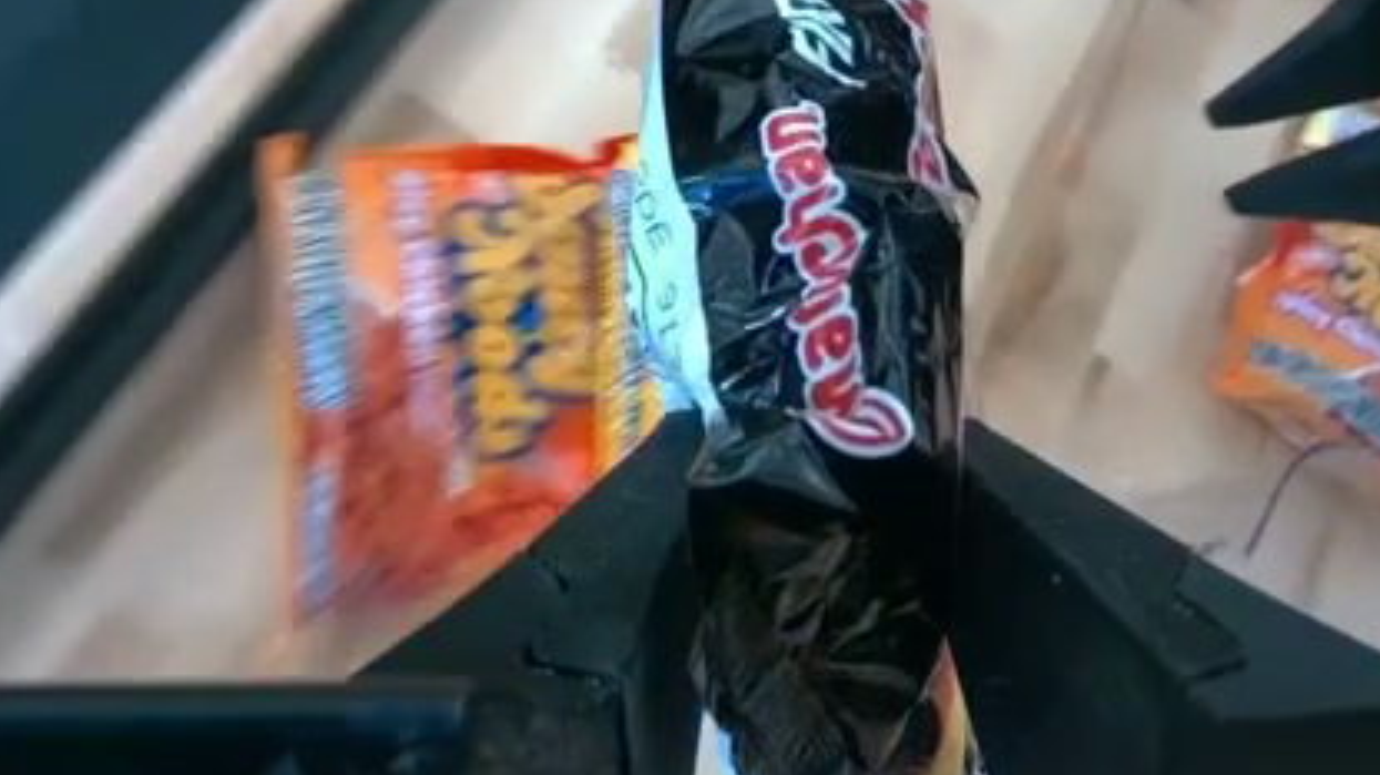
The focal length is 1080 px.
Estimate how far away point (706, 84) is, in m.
0.106
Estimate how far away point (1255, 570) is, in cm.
41.6
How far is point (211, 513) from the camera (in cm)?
30.0
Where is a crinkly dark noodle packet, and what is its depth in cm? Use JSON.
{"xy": [799, 297], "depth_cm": 9.5}
